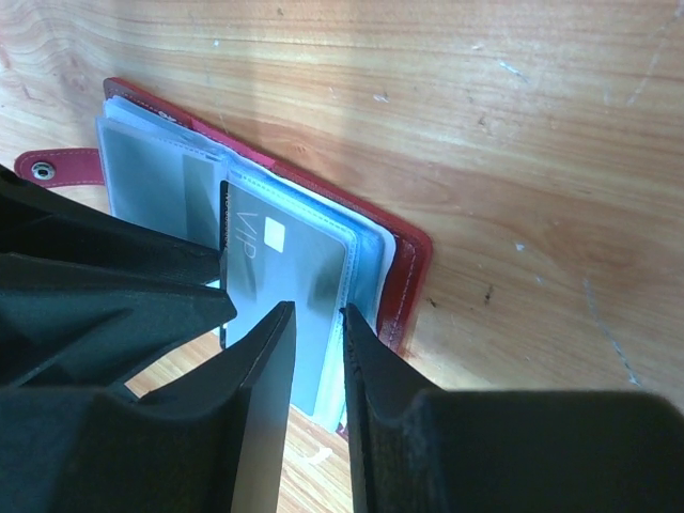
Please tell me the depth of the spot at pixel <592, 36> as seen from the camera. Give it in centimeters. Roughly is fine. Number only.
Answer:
8
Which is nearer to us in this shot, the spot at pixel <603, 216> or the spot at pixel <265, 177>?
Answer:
spot at pixel <603, 216>
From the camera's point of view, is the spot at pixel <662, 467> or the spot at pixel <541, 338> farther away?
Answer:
spot at pixel <541, 338>
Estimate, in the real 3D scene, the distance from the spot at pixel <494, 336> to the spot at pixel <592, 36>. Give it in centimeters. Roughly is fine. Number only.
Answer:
8
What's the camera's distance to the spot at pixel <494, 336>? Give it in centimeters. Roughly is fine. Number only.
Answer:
13
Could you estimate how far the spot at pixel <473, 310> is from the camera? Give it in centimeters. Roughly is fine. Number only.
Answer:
13
